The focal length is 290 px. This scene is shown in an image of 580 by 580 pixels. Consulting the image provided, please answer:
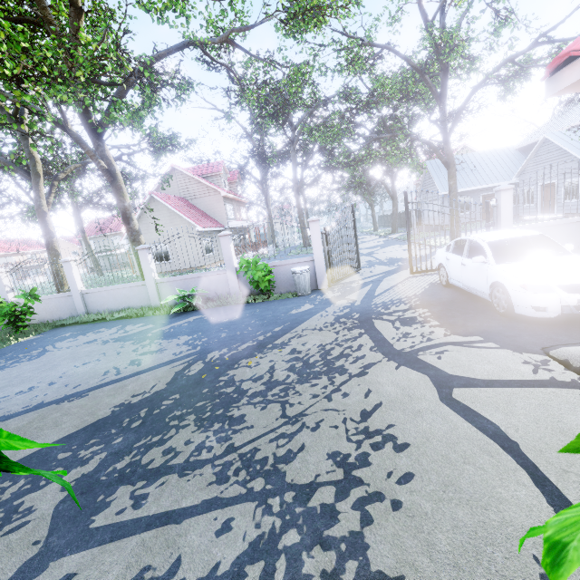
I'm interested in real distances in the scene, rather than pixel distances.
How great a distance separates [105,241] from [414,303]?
54.6 meters

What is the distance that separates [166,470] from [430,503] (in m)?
2.57

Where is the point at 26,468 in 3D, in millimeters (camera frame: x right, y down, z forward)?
(-826, 559, 910)

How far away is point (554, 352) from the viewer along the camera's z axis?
13.2 feet

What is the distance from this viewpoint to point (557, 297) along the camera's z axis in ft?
15.4

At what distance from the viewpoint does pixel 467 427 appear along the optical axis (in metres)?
3.02

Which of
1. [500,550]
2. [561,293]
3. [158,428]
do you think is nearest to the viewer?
[500,550]

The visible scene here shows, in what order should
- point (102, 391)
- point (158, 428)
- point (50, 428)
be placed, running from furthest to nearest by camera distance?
point (102, 391) → point (50, 428) → point (158, 428)

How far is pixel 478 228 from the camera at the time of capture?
71.1 feet

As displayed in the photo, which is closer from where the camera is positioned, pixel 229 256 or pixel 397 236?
pixel 229 256

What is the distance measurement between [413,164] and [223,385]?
43.9 feet

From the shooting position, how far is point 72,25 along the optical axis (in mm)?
10281

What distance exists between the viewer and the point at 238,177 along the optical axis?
109 ft

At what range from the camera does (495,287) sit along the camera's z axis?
5.72 meters

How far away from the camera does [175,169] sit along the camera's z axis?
88.2ft

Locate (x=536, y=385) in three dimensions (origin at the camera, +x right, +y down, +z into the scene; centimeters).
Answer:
(296, 115, 349)

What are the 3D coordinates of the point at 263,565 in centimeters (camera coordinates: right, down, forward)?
(-19, 196, 206)

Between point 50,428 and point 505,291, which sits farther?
point 505,291

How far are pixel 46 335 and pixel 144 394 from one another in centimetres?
826

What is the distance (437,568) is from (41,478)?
4037 millimetres

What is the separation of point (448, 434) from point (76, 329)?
474 inches

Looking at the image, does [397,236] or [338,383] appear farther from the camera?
[397,236]

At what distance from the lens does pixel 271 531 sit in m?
2.29
